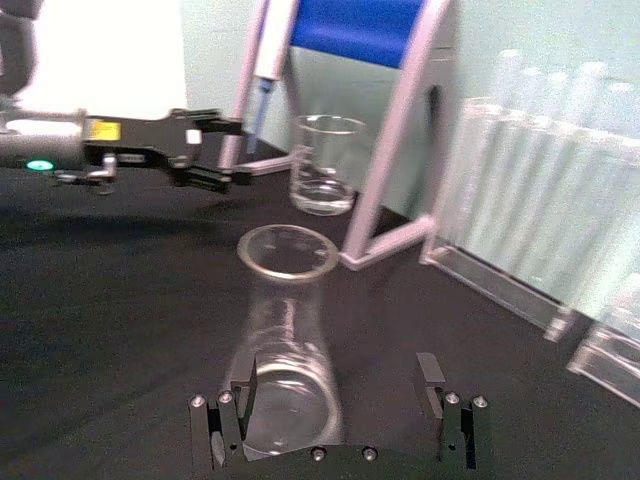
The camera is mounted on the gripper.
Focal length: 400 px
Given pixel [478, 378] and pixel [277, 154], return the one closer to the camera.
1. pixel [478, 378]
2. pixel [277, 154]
1
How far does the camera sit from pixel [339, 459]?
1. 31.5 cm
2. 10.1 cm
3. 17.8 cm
2
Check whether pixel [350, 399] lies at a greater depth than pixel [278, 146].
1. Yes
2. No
2
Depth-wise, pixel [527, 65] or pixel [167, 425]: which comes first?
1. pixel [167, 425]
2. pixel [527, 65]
1
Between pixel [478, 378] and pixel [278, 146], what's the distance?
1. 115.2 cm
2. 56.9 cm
2
